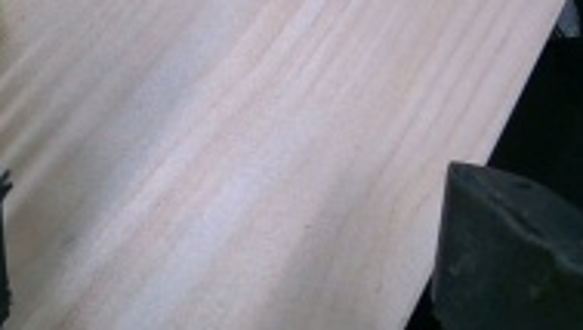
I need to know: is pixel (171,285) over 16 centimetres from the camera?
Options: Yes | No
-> No
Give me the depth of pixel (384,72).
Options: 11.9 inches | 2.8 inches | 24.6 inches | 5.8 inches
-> 5.8 inches
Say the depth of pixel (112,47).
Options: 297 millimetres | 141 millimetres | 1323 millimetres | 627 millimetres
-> 141 millimetres
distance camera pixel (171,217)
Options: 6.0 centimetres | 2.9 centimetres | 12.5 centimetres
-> 12.5 centimetres
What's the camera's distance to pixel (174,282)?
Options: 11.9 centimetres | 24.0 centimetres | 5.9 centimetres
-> 11.9 centimetres
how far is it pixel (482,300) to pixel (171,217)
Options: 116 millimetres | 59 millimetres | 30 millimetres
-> 59 millimetres
